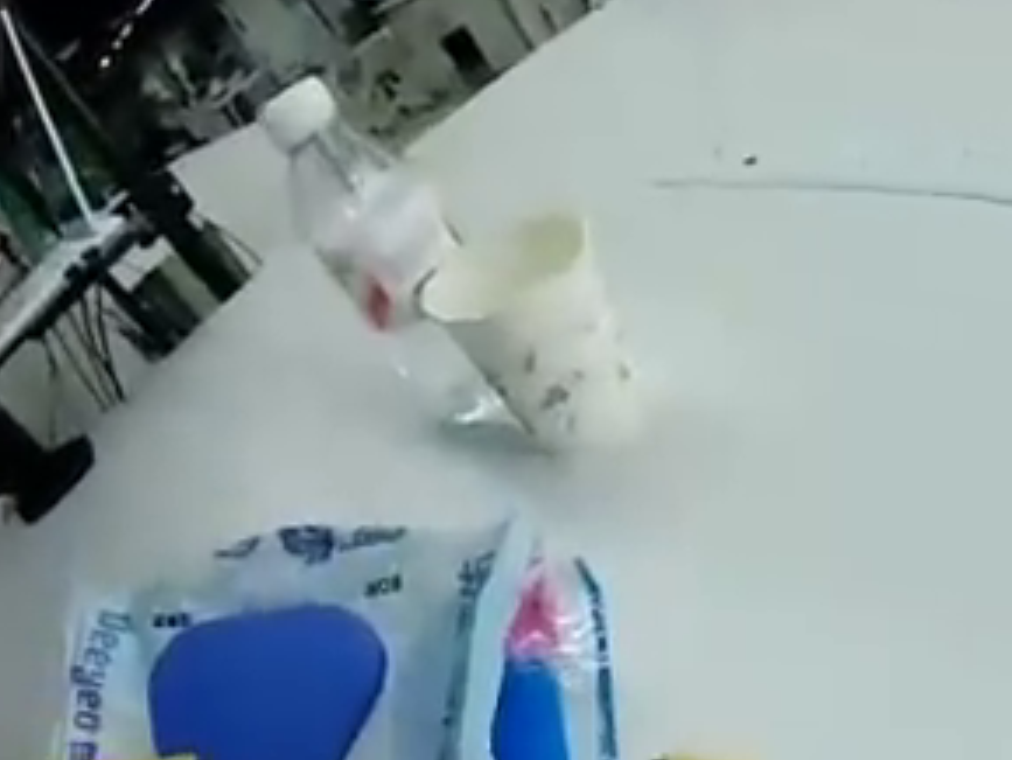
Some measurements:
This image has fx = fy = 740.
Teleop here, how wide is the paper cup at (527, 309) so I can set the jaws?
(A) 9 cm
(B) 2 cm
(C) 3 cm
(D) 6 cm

(D) 6 cm

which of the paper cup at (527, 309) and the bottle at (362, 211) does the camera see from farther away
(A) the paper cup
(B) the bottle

(B) the bottle

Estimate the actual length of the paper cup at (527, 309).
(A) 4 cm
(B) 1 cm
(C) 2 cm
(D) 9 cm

(D) 9 cm

